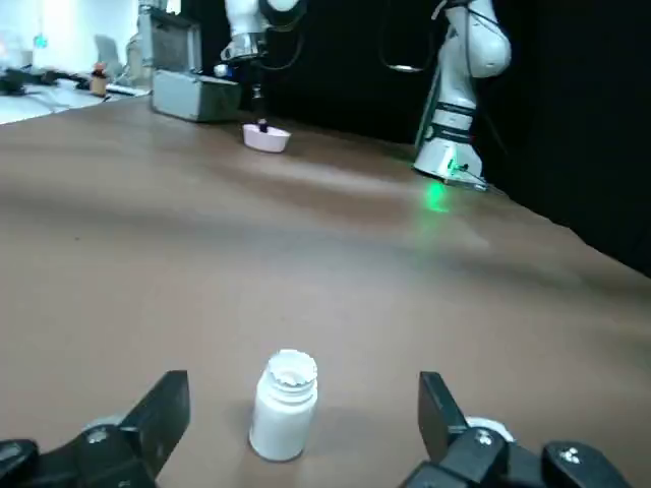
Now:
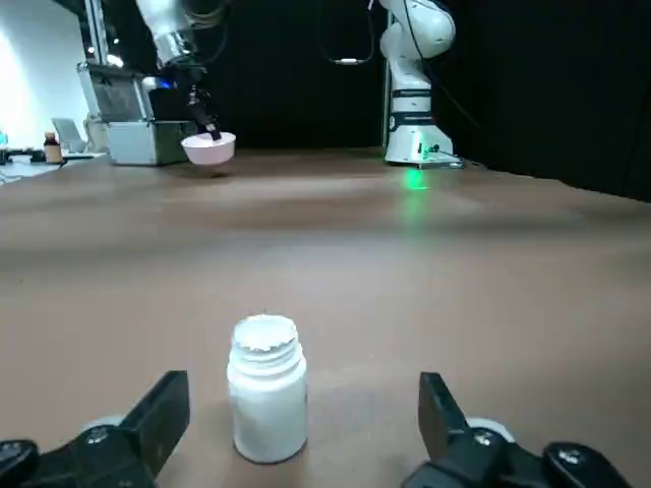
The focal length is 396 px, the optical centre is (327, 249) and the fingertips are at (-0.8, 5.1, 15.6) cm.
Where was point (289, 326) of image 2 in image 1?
[311, 367]
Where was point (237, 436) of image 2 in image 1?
[252, 435]
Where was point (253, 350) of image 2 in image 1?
[282, 382]
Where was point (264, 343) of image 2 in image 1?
[291, 378]
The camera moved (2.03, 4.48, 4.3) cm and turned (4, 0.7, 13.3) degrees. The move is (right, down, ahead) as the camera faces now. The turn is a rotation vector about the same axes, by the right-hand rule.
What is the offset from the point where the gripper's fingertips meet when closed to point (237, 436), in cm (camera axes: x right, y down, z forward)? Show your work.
Same point in image 1: (252, 435)
Lens distortion: small
Without the rotation = (252, 435) rotated by (-4, -0.7, -13.3) degrees = (294, 484)
Parallax in x = 294 - 237 = 57 px
Pixels from centre = 294 - 327 = -33 px
Depth = (focal length · move right - pixels from centre · move ahead) / parallax = (396 · 2.03 - (-33) · 4.3) / 57 = (803.88 - (-141.9)) / 57 = 945.78 / 57 = 16.6 cm
Right of the camera = (x - centre x) · depth / focal length = (237 - 327) · 16.6 / 396 = -3.8 cm
Down from the camera = (y - centre y) · depth / focal length = (436 - 249) · 16.6 / 396 = 7.8 cm
Offset = (right, down, depth) - fingertips = (-3.8, 7.8, 16.6) - (-0.8, 5.1, 15.6) = (-3.0, 2.7, 1.0) cm
Between the fingers? no
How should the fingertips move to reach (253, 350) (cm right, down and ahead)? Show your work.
Same point in image 1: (282, 382)
Lens distortion: small
Without the rotation = (282, 382) rotated by (-4, -0.7, -13.3) degrees = (312, 421)
Parallax in y = 421 - 350 = 71 px
Pixels from centre = 421 - 249 = 172 px
Depth = (focal length · move down - pixels from centre · move ahead) / parallax = (396 · 4.48 - 172 · 4.3) / 71 = (1774.08 - 739.6) / 71 = 1034.48 / 71 = 14.6 cm
Right of the camera = (x - centre x) · depth / focal length = (253 - 327) · 14.6 / 396 = -2.7 cm
Down from the camera = (y - centre y) · depth / focal length = (350 - 249) · 14.6 / 396 = 3.7 cm
Offset = (right, down, depth) - fingertips = (-2.7, 3.7, 14.6) - (-0.8, 5.1, 15.6) = (-1.9, -1.4, -1.0) cm
Between the fingers? maybe
